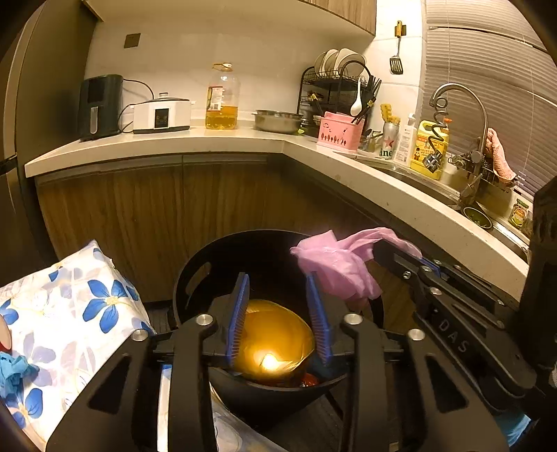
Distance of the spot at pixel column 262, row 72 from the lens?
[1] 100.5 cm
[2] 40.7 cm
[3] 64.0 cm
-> 1
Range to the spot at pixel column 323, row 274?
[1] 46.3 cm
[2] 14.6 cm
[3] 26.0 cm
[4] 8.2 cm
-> 2
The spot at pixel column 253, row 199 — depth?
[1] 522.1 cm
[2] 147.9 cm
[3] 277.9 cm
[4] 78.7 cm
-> 4
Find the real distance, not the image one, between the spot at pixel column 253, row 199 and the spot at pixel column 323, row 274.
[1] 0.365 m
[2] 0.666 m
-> 2
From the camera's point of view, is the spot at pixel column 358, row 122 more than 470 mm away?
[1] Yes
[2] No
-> 1
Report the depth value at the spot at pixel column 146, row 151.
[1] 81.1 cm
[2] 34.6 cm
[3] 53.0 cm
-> 3
